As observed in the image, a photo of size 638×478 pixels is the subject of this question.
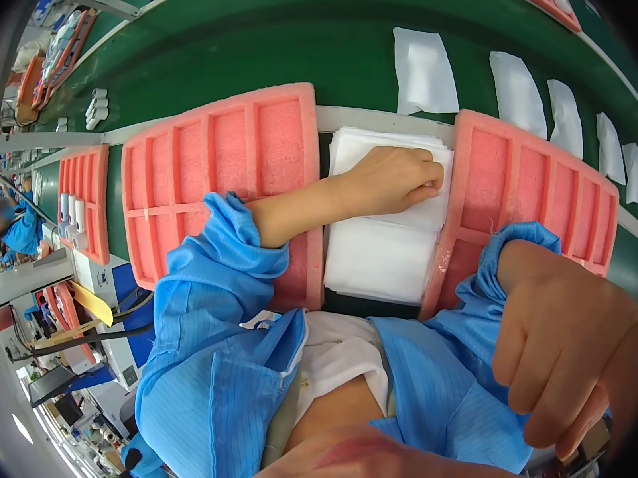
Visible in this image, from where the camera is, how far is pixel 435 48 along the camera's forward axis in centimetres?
23.4

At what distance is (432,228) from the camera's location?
1.002 feet

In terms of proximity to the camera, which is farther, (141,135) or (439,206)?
(141,135)

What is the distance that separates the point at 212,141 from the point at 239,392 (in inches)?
13.55

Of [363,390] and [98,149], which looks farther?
[98,149]

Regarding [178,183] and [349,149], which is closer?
[349,149]

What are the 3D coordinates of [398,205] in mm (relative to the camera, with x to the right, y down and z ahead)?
(87, -37, 256)

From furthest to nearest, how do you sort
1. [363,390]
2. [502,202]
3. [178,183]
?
1. [178,183]
2. [502,202]
3. [363,390]

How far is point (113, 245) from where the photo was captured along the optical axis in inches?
20.15

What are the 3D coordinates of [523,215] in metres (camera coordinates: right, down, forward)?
(0.307, -0.035, 0.268)

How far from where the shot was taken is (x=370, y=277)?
0.337 metres

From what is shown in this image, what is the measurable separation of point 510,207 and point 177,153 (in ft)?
1.730

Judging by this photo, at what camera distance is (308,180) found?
12.20 inches

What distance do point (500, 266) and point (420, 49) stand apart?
298 millimetres

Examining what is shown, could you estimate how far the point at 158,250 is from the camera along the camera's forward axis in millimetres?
411

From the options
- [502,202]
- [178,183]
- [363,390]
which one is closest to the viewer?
[363,390]

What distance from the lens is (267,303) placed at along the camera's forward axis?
0.342m

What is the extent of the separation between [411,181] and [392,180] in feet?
0.067

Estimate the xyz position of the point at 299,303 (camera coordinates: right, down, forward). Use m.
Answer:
(-0.028, 0.094, 0.348)

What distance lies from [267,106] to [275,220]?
17.8 cm

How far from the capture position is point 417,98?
272 millimetres

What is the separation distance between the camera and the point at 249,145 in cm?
31.5

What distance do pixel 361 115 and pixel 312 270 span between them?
22.8 centimetres
